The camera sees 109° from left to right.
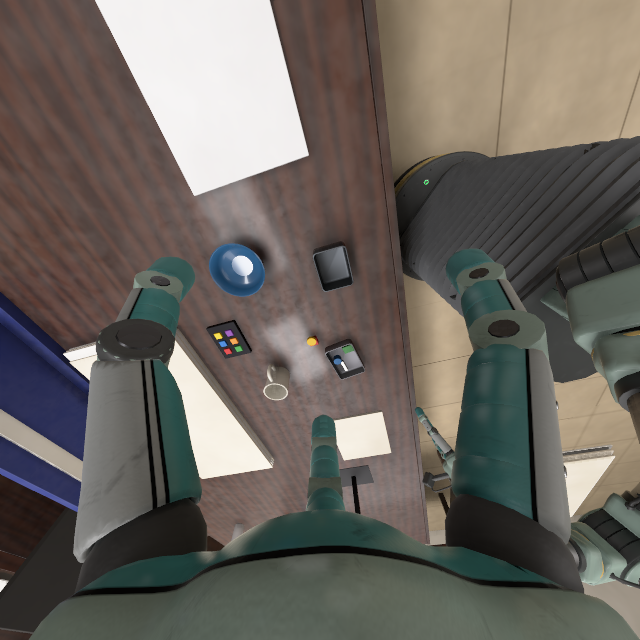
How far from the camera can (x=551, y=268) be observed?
409 mm

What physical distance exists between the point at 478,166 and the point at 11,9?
1098 mm

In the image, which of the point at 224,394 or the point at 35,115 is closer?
the point at 35,115

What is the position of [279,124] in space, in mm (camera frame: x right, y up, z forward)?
(-76, 369, 426)

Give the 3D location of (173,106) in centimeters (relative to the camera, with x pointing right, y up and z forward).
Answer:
(-26.7, 38.9, 41.2)

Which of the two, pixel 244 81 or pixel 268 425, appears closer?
pixel 244 81

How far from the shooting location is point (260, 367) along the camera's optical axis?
75.9 cm

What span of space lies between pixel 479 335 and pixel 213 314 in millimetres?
684

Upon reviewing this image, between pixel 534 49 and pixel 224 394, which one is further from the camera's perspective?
pixel 534 49

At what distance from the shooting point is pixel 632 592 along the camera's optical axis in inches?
107.70

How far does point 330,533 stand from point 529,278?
597mm

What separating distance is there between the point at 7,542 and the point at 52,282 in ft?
6.575

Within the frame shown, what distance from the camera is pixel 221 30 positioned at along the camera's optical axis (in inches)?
14.39

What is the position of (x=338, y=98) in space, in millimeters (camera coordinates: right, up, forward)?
(34, 409, 417)

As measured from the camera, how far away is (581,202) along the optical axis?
0.415 meters

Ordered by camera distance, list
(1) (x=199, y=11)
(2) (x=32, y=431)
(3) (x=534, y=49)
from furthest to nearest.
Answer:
(3) (x=534, y=49), (2) (x=32, y=431), (1) (x=199, y=11)

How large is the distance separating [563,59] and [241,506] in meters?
2.640

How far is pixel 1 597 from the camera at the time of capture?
107.3 cm

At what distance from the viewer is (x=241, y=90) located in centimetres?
40.2

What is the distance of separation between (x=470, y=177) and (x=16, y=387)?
149.9 centimetres

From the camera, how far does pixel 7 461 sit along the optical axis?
1.906ft

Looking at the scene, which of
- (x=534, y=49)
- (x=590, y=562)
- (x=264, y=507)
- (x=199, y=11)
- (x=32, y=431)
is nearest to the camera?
(x=199, y=11)

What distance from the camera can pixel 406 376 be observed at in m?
0.785
